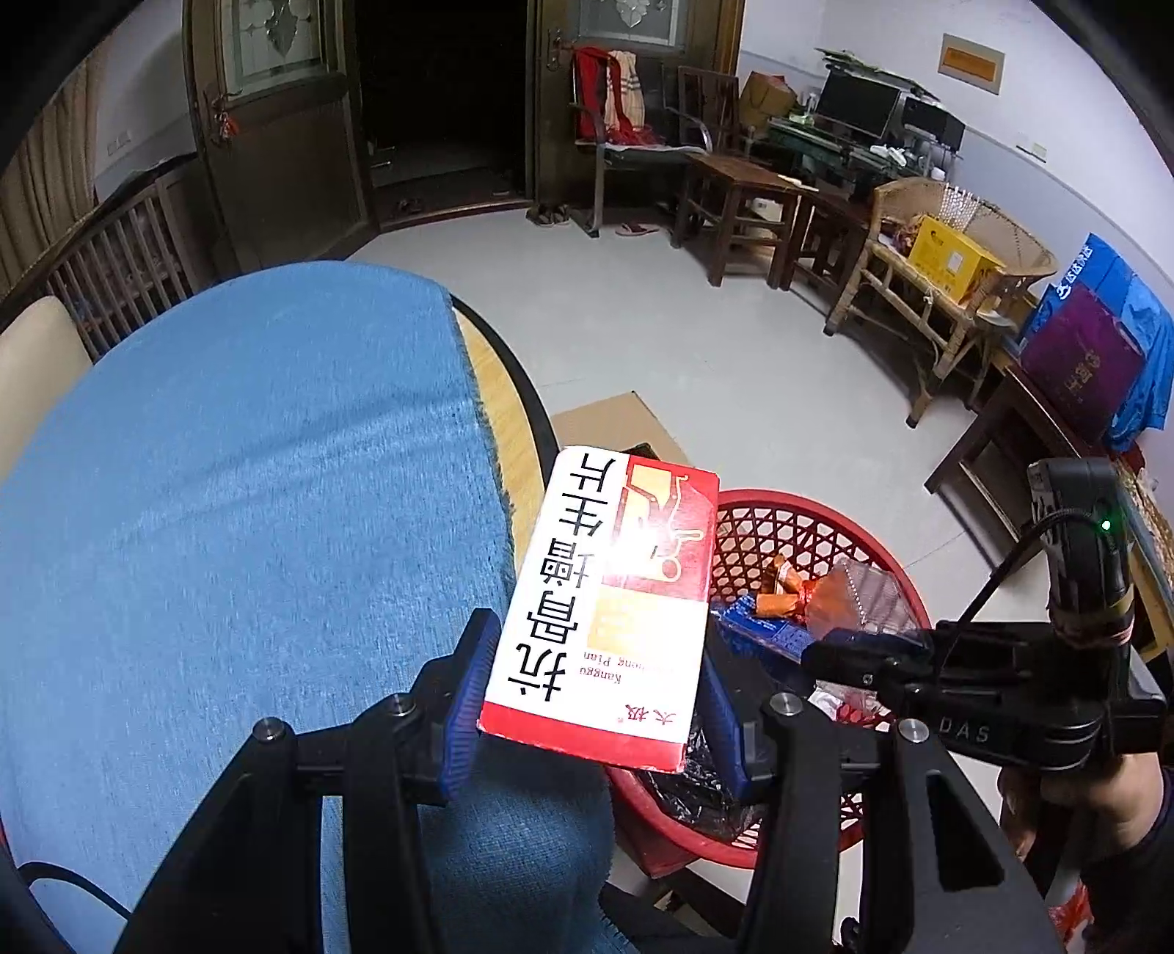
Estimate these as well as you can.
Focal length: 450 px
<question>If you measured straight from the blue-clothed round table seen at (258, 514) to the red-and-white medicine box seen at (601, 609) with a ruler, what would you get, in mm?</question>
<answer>Around 221 mm</answer>
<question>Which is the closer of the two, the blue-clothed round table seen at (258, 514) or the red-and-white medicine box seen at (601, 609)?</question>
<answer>The red-and-white medicine box</answer>
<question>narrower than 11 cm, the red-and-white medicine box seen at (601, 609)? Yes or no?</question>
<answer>Yes</answer>
